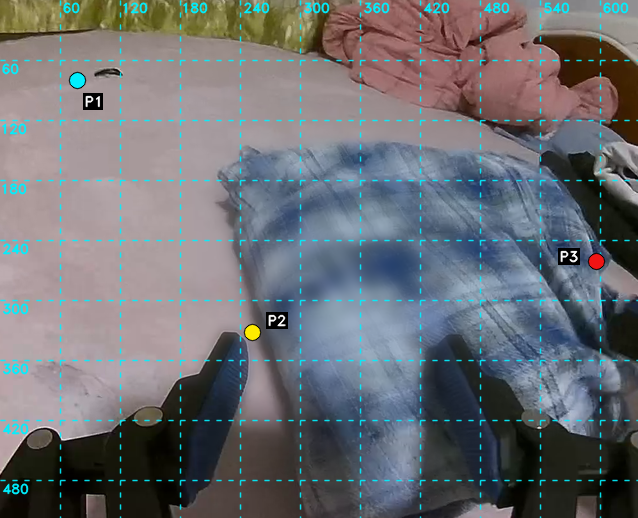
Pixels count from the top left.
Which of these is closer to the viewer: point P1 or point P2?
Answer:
point P2
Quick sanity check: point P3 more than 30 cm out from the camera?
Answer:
nope
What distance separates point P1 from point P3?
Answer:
67.5 cm
